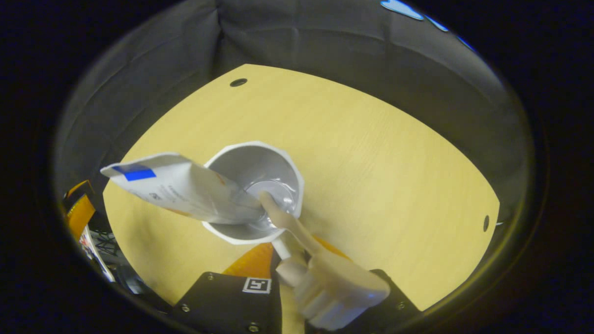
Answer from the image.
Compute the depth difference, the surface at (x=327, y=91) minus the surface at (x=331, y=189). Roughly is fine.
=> 12 cm
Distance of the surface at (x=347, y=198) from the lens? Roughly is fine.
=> 22 cm
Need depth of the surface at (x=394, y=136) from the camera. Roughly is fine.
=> 27 cm
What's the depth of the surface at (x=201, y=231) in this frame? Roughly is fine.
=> 20 cm
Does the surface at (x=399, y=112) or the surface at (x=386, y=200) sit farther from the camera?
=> the surface at (x=399, y=112)
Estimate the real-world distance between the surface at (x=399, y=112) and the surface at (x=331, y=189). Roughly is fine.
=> 28 cm
